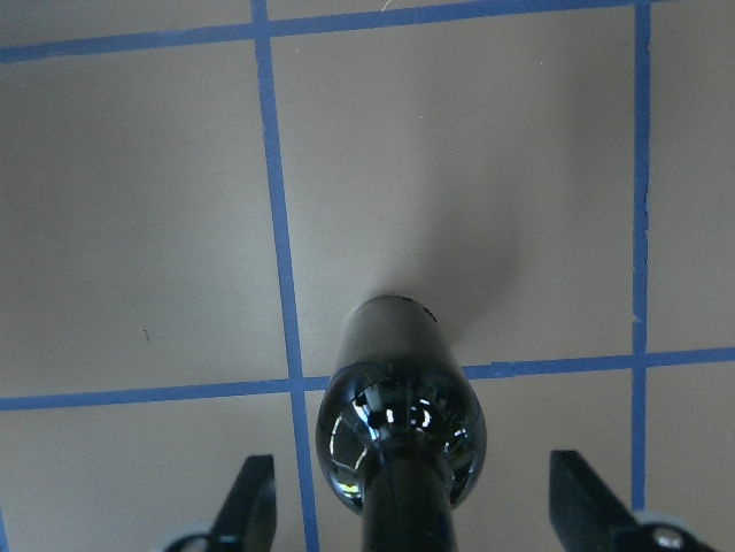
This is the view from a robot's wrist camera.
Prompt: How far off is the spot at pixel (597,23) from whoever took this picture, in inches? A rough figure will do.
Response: 13 in.

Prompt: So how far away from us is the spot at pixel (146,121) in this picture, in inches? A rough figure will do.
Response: 14 in.

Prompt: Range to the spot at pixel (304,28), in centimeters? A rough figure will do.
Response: 34 cm.

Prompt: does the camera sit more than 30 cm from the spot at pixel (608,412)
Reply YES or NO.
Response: YES.

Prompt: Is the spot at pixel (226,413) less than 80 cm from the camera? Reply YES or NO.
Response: YES.

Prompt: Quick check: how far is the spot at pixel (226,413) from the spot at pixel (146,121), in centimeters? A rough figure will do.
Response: 21 cm.

